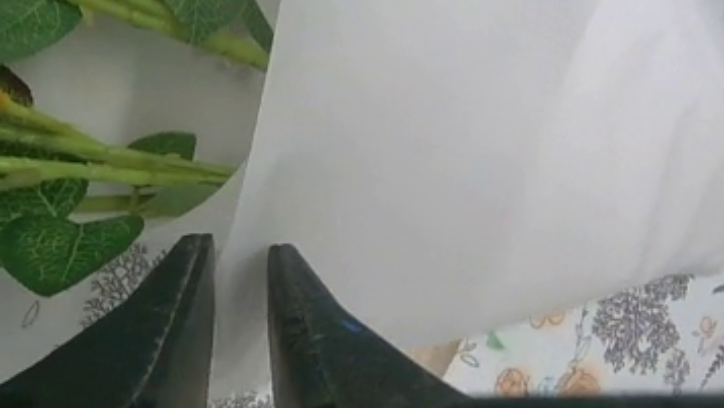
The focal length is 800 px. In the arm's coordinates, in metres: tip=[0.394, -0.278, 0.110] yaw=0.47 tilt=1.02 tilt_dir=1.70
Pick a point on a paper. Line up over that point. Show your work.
Paper: pixel (512, 132)
Where the gripper would land: (145, 246)
Offset right in the image ≈ 0.092 m
Offset up in the image ≈ 0.029 m
Image right, in the arm's axes = (cos(yaw), sin(yaw)) = (cos(0.47), sin(0.47)) = (0.892, 0.453)
Image up, in the arm's axes = (-sin(yaw), cos(yaw)) = (-0.453, 0.892)
Move = offset right × image right + offset up × image up = 0.092 × (0.892, 0.453) + 0.029 × (-0.453, 0.892) = (0.069, 0.068) m
Goal = tip + move = (0.394, -0.278) + (0.069, 0.068) = (0.463, -0.210) m
Length of the move = √(0.069² + 0.068²) = 0.097 m
Lined up before moving (within 0.02 m)? 0.097 ≥ 0.02, so no
